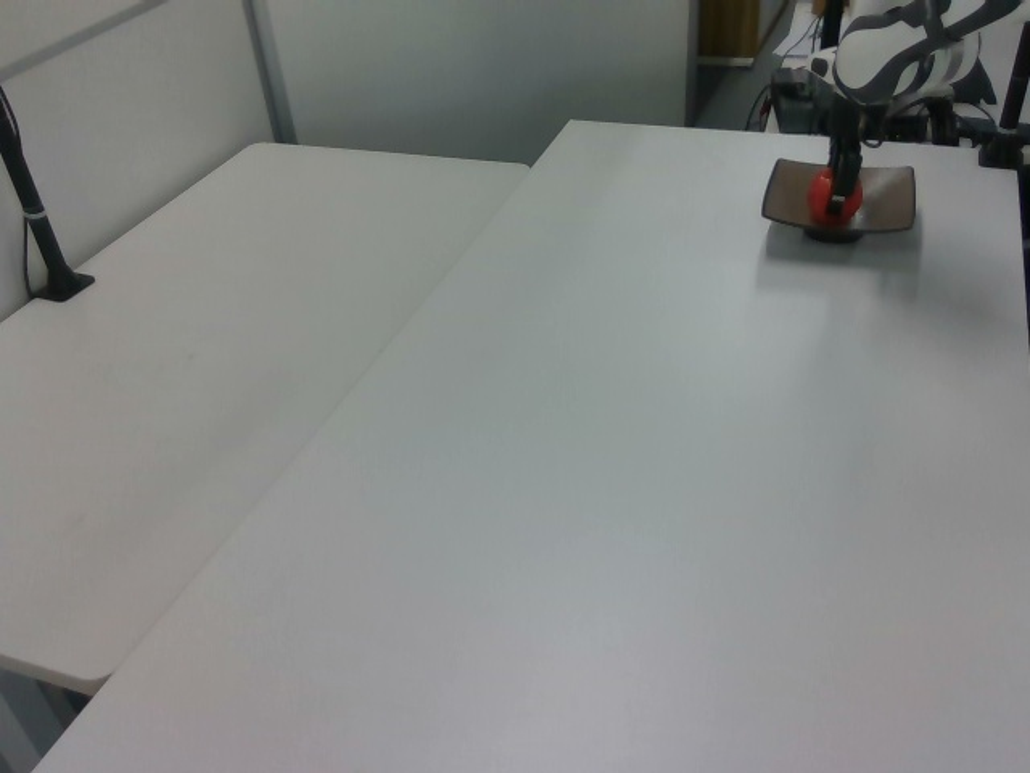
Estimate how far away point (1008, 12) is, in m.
1.033
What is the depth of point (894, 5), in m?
1.231
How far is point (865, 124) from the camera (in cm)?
134.9
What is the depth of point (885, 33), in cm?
114.0
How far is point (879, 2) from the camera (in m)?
1.236
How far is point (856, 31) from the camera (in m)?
1.174
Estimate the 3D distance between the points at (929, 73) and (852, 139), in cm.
18.5
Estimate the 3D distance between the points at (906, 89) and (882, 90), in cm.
4.4
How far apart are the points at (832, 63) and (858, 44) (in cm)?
17.2
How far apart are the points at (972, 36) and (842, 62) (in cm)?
15.9
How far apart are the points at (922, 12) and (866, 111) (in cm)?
24.8
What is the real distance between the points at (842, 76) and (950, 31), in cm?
14.9
